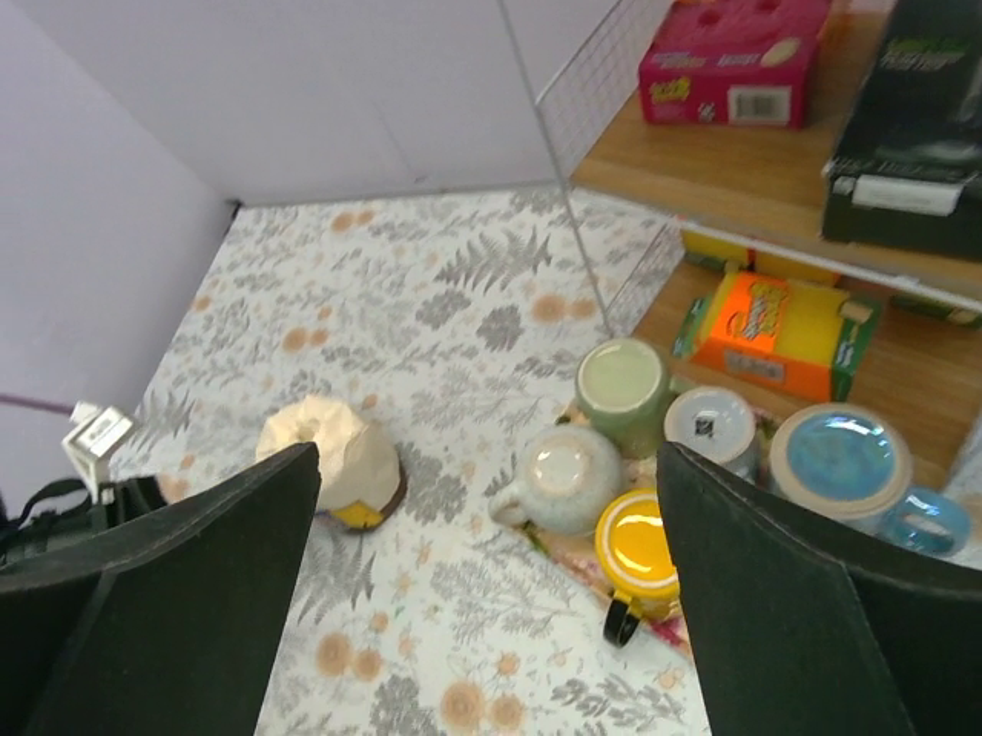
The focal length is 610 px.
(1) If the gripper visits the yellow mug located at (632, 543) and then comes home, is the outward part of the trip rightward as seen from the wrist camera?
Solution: yes
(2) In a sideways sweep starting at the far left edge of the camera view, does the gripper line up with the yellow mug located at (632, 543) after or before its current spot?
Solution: after
